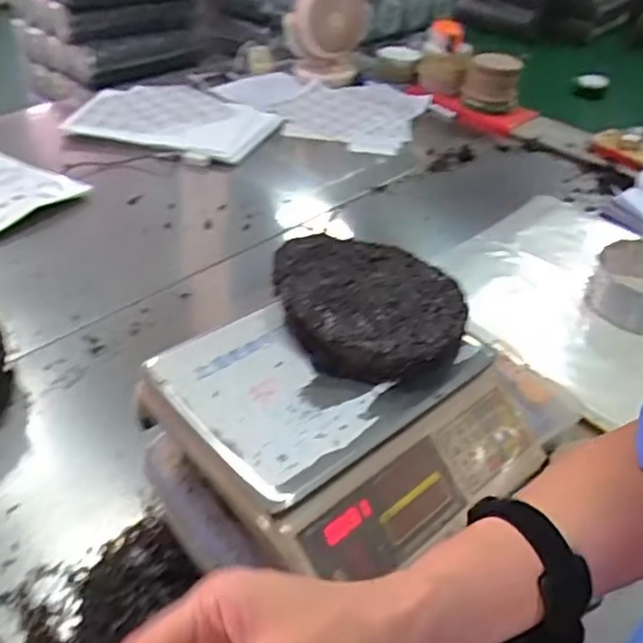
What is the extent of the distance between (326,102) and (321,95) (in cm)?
7.1

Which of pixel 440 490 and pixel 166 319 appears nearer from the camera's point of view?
pixel 440 490

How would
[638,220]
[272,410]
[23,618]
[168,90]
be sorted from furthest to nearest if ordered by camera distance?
[168,90]
[638,220]
[23,618]
[272,410]

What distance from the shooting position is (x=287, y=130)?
194.9 centimetres

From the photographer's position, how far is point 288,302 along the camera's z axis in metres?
0.685

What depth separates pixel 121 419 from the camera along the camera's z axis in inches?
40.82

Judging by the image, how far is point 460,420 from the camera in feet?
2.260

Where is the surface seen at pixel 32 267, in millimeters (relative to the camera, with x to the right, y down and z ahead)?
(-588, -110, 1301)

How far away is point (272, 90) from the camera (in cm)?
218.6

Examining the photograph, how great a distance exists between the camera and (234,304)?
49.56 inches

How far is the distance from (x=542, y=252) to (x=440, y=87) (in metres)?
1.002

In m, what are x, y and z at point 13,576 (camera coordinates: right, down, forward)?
(-0.379, 0.314, 0.787)

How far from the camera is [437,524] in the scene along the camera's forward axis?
63.2 centimetres

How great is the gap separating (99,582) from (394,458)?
1.269ft

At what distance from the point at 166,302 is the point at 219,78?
128.0 cm

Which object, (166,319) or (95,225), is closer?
(166,319)

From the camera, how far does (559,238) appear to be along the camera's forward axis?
1.516 meters

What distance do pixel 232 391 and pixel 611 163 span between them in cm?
157.3

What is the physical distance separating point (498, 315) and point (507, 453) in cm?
86.6

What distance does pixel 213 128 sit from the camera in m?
1.829

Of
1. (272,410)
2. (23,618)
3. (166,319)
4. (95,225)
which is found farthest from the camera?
(95,225)

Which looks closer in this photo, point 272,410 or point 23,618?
point 272,410

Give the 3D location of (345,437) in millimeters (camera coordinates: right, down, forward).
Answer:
(23, 109, 602)
